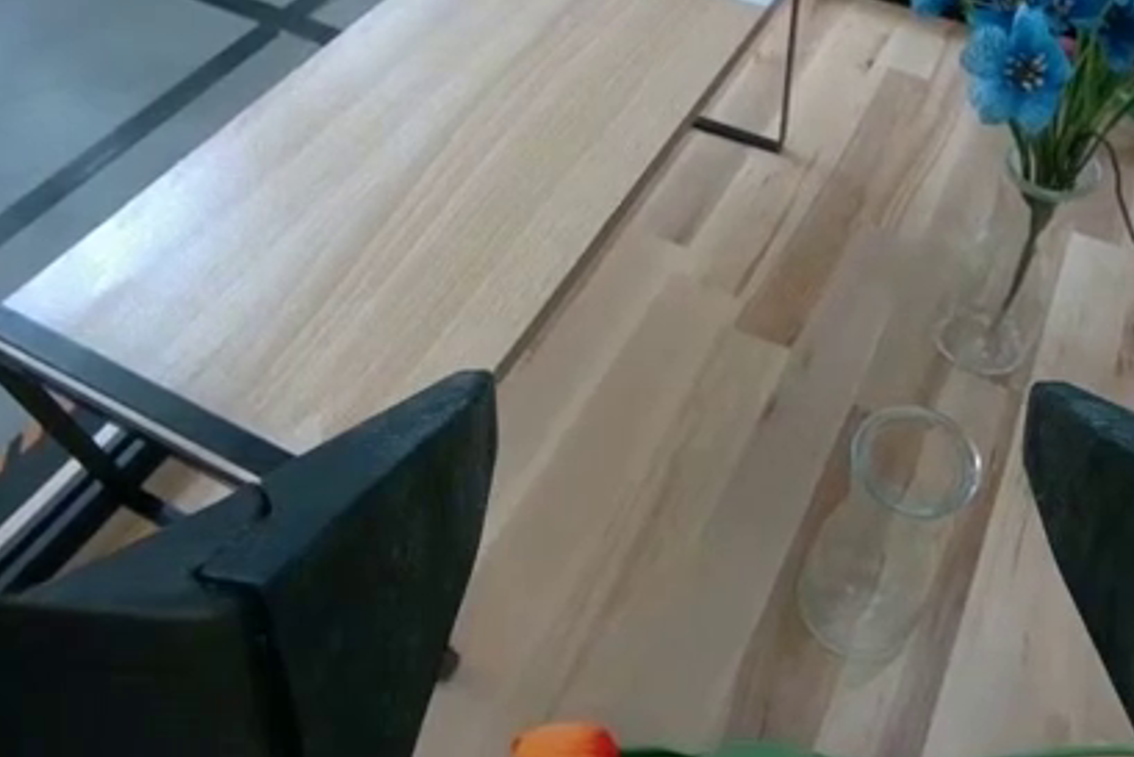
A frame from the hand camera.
The vase at column 913, row 453 is roughly 56 millimetres across.
